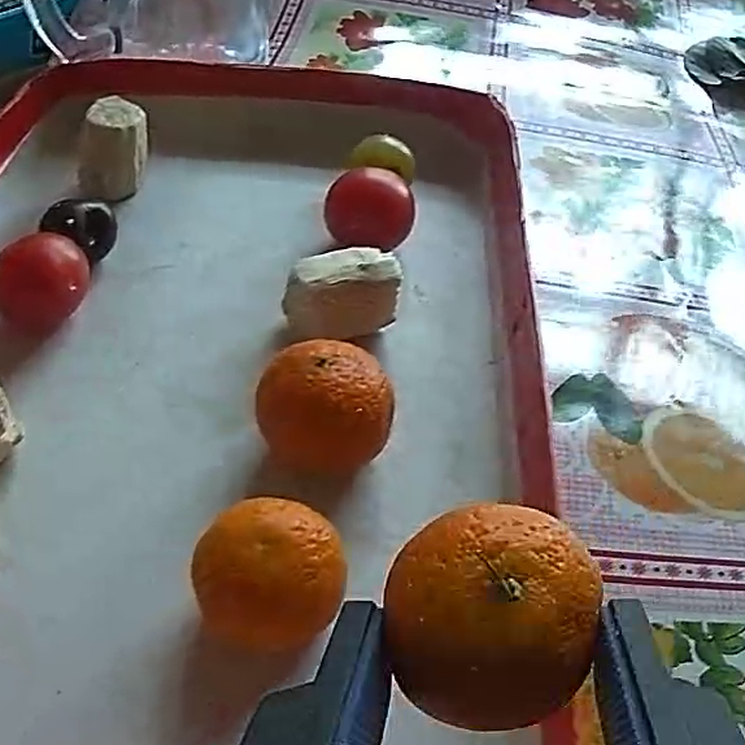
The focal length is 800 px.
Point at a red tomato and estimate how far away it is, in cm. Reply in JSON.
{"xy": [366, 200], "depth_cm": 26.1}
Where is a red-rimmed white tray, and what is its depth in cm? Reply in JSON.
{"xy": [77, 680], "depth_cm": 15.9}
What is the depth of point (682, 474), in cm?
23.7
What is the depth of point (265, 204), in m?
0.29
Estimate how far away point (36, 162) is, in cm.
27.8
